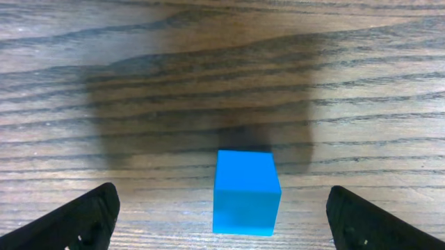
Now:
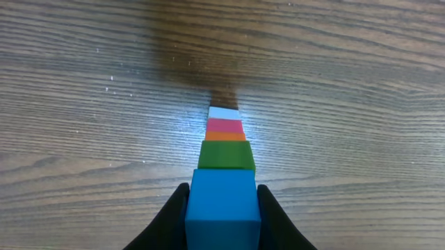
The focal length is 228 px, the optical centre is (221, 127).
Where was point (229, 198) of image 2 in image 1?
moved
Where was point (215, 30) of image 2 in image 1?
out of view
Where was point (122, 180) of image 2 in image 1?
out of view
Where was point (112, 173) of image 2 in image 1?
out of view
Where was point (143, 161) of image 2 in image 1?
out of view
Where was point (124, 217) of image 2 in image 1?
out of view
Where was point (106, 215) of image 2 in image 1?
out of view
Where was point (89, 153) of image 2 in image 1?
out of view
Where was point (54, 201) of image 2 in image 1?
out of view
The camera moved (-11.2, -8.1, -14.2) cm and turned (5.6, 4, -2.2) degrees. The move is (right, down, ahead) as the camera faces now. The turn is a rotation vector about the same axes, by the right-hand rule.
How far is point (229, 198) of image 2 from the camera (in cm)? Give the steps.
Match in image 1: it moved, so can't triangulate
Depth ≈ 8.4 cm
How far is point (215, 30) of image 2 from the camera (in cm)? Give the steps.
Match in image 1: out of view, so can't triangulate
Depth ≈ 17.5 cm
